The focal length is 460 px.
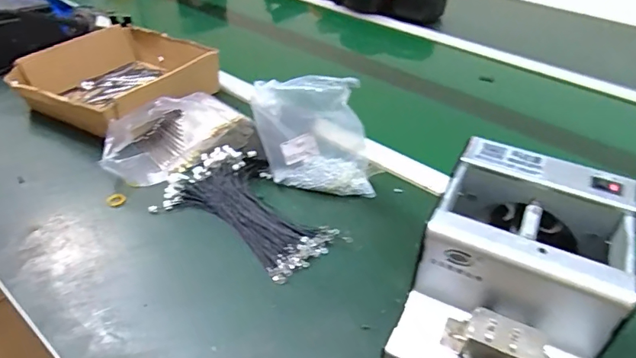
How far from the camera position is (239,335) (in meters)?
0.404

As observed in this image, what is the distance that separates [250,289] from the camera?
1.446 feet

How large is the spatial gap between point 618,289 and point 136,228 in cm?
43.5

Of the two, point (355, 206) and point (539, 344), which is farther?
point (355, 206)

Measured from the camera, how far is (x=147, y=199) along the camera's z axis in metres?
0.529

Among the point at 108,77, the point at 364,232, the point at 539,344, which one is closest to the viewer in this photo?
the point at 539,344

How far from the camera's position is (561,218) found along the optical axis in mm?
348

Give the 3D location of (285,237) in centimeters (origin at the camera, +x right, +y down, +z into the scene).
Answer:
(-3.4, 6.0, 48.0)

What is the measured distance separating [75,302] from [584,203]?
1.423 feet

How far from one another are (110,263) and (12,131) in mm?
342

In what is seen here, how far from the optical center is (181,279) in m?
0.445

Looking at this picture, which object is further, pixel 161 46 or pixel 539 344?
pixel 161 46

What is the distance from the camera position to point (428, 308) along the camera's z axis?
33.1 centimetres

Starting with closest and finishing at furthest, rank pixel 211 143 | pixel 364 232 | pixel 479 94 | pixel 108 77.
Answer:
pixel 364 232, pixel 211 143, pixel 108 77, pixel 479 94

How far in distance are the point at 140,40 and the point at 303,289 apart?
537mm

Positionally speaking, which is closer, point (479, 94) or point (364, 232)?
point (364, 232)

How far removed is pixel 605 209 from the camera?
33.1 cm

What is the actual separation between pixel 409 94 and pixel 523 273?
2.093 ft

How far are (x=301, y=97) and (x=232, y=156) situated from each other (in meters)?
0.133

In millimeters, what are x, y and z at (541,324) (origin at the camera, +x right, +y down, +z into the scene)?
(152, 99, 315)

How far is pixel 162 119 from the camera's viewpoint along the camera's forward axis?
62.5 cm

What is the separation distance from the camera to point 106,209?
0.521 metres

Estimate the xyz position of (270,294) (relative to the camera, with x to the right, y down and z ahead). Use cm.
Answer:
(-4.5, 10.9, 43.7)
